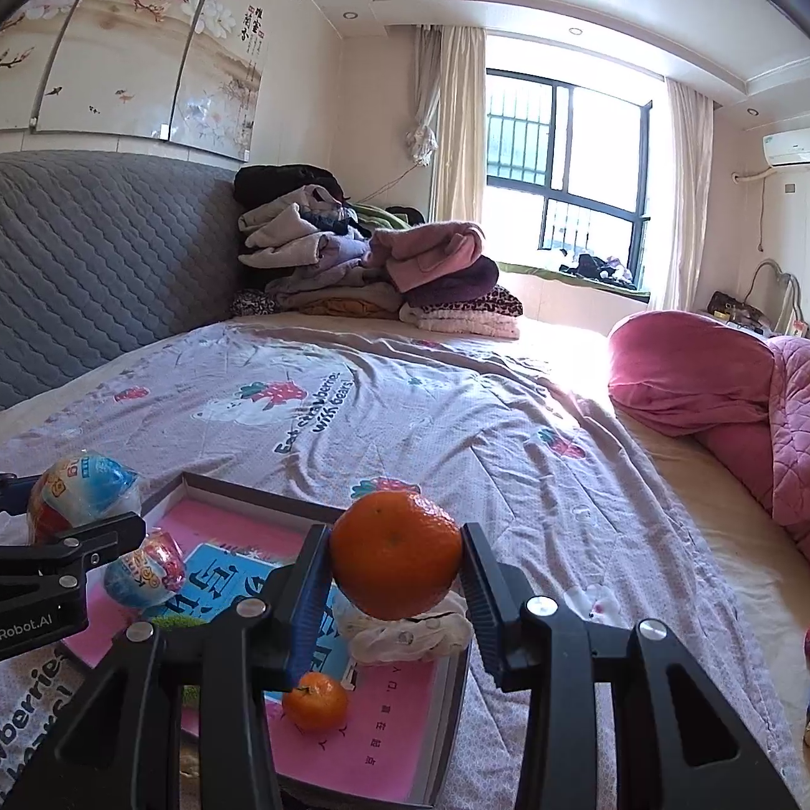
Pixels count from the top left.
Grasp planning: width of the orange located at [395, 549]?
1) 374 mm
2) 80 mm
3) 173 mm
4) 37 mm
4
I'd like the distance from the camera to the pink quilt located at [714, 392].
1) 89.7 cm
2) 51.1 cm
2
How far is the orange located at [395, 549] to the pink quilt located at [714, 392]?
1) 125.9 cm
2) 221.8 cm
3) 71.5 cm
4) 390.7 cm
3
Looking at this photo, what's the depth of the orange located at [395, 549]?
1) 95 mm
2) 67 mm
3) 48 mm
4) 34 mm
1
